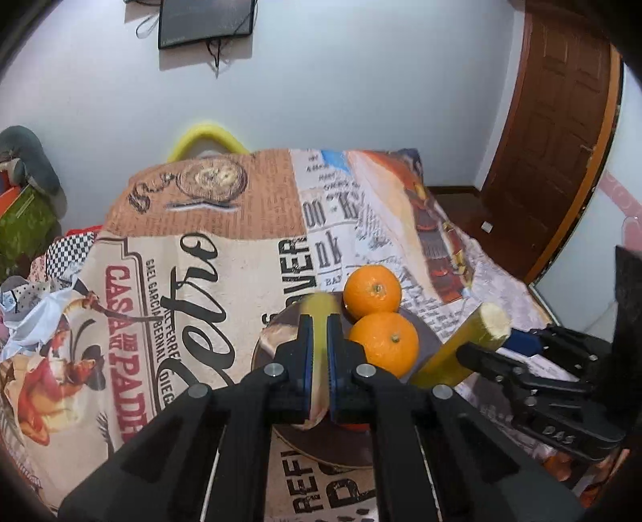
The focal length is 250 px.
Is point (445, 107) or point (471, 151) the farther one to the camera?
point (471, 151)

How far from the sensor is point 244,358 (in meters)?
0.216

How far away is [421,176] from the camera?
1285 millimetres

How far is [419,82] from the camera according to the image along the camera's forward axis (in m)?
1.063

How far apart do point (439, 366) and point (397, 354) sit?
37mm

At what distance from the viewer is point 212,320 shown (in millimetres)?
239

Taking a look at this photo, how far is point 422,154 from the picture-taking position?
1449mm

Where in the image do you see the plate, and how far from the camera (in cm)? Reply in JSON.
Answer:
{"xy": [427, 335], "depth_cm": 24.2}

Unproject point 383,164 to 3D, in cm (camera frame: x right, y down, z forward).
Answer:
(12.5, -19.2, 46.7)

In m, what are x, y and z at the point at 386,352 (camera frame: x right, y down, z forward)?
(0.052, 0.076, 0.186)

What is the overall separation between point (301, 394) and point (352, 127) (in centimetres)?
133.8

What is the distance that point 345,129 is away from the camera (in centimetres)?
117.0

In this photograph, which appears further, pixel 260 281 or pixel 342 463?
pixel 260 281

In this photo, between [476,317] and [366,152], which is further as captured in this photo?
[366,152]

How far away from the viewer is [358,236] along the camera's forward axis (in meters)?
0.350

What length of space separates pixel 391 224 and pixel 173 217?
1.073 ft

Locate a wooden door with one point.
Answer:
(562, 140)

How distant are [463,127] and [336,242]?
1.711m

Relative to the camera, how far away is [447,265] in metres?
0.334
